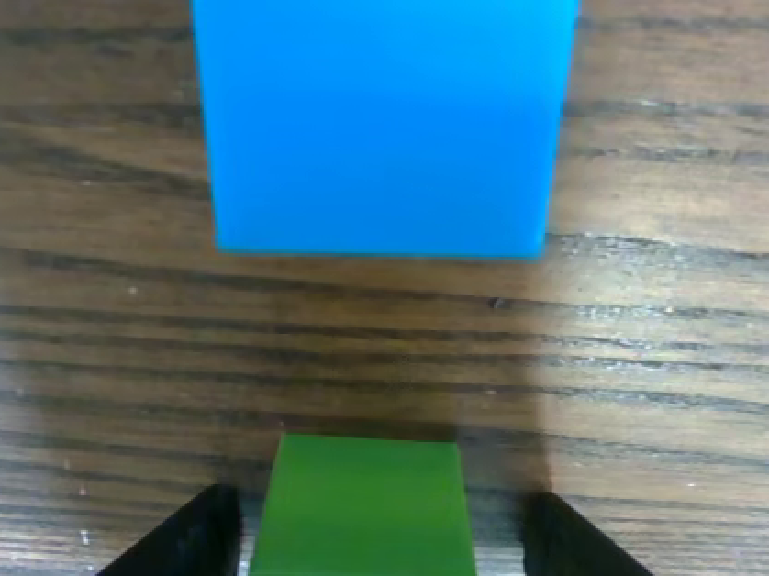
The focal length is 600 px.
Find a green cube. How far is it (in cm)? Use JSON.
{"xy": [362, 571], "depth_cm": 6.7}
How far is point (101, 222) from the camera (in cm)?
7.5
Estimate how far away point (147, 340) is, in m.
0.083
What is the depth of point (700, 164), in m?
0.071
